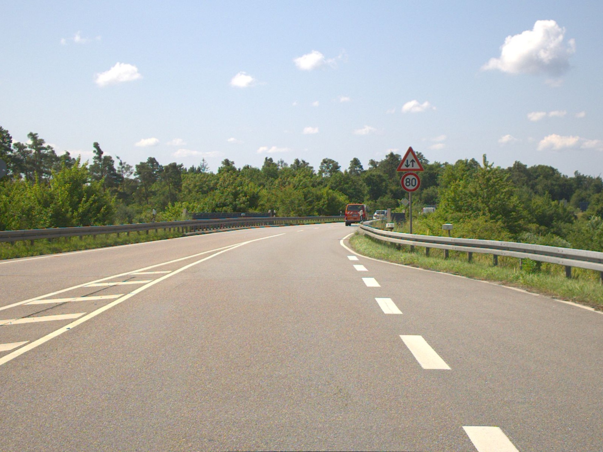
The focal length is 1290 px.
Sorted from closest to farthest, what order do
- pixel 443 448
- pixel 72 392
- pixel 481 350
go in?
1. pixel 443 448
2. pixel 72 392
3. pixel 481 350

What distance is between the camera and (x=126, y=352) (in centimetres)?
1306

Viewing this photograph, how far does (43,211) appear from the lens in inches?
2236

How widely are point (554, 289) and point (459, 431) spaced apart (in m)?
14.3

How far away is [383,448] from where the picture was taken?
8152 mm

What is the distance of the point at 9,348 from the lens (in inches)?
530

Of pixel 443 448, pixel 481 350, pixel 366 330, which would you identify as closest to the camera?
pixel 443 448

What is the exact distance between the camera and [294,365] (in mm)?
12129

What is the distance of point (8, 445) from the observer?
319 inches

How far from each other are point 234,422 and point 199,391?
1.51 meters

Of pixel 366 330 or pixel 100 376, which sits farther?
pixel 366 330

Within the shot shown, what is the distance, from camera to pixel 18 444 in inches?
320

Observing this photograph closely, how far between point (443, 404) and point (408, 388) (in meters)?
0.94

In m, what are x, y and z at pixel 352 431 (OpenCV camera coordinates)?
(0.34, 1.36, 8.60)

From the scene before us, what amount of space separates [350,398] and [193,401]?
1.23 m

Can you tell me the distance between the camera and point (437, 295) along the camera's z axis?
21.7 metres

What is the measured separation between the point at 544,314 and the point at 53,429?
35.0 ft

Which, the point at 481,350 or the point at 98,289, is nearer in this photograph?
the point at 481,350

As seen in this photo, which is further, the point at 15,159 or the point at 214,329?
the point at 15,159

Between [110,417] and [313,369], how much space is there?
309 cm

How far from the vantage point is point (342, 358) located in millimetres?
12705

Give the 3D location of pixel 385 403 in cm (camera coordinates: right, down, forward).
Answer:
(64, 135, 989)

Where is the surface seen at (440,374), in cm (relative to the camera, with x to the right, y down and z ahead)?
(124, 131, 1152)
